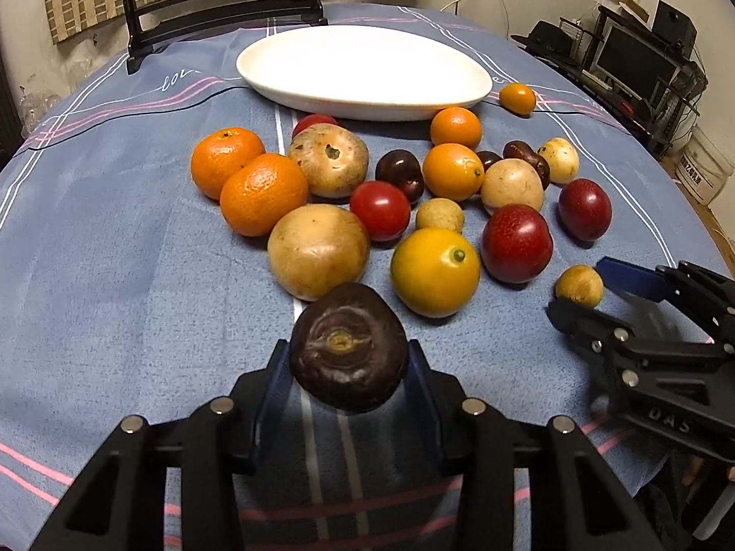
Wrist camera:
Of the dark round fruit at <347, 340> and the white plate, the one sitting further away is the white plate.
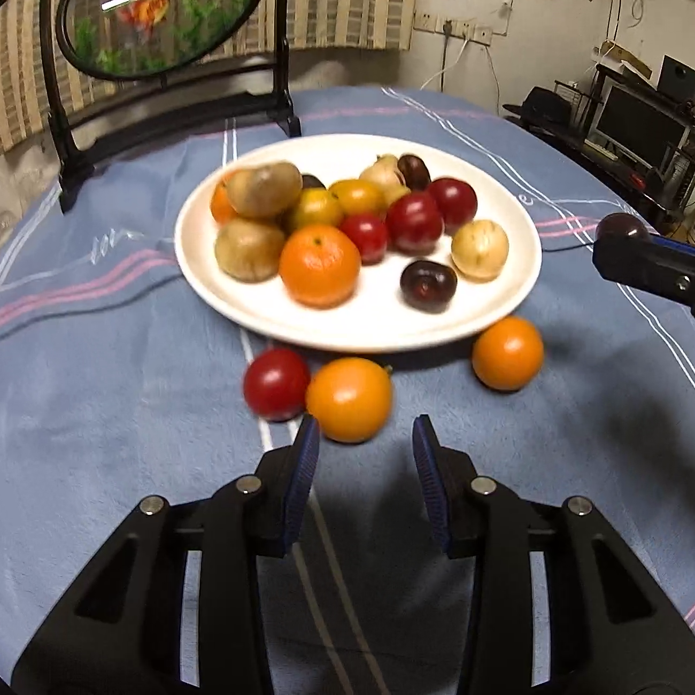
Of the red tomato at <276, 379> and the red fruit at <416, 225>, the one sitting further away is the red fruit.
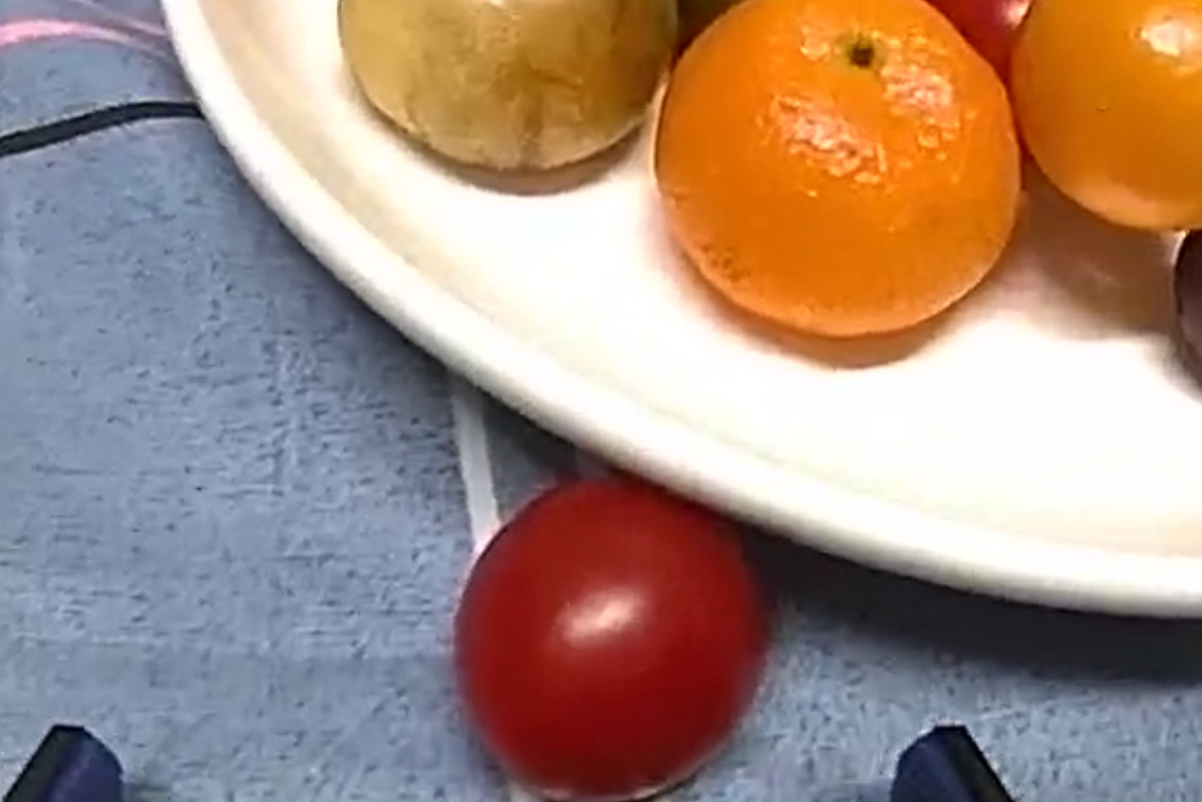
Of the red tomato at <612, 629> and the oval white plate, the one sitting further away is the oval white plate.
